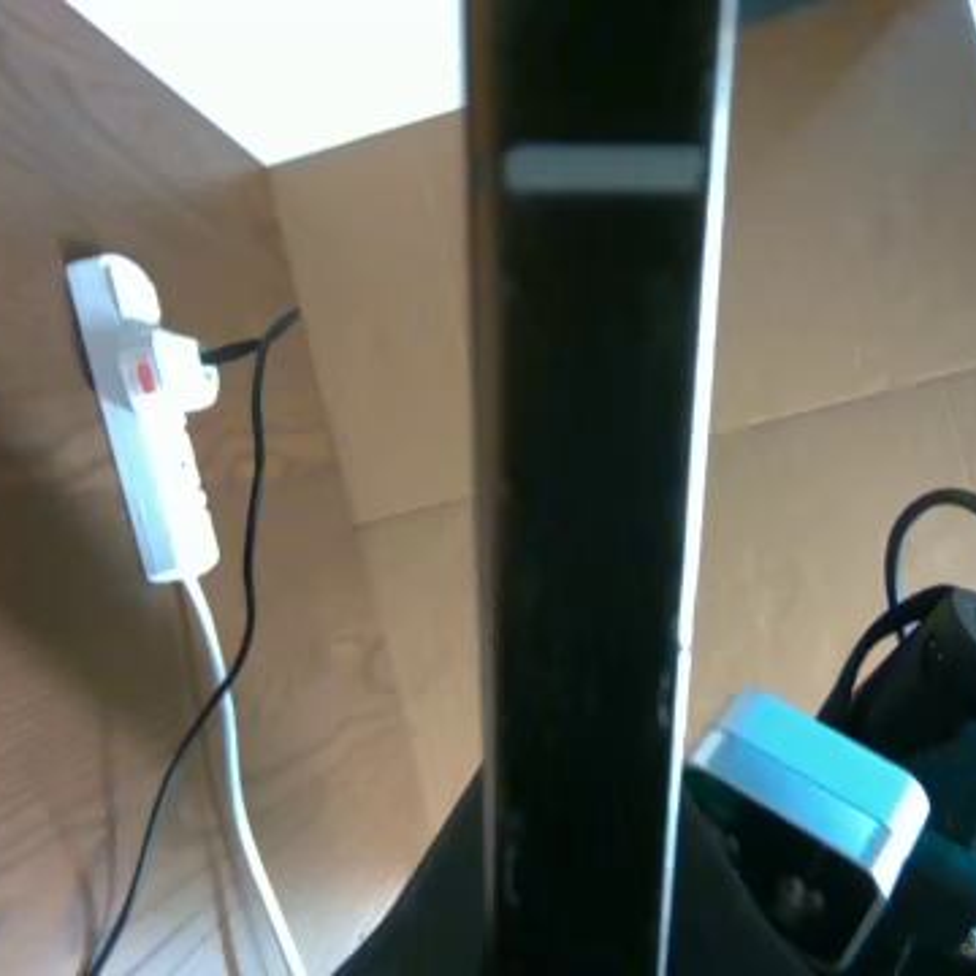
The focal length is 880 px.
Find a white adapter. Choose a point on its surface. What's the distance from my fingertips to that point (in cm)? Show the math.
Where the fingertips would meet: at (567, 800), depth ~ 9.5 cm
White adapter: at (155, 383), depth ~ 53.0 cm
Ahead = object depth - fingertip depth = 53.0 - 9.5 = 43.5 cm
Right of the fingertips ~ -25.3 cm
Down from the fingertips ~ -9.7 cm
Straight-line distance = sqrt(ahead**2 + right**2 + down**2) = sqrt(43.5**2 + (-25.3)**2 + (-9.7)**2) = 51.2 cm
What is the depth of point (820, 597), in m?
0.93
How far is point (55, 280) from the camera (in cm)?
52.7
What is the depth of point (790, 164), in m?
0.90
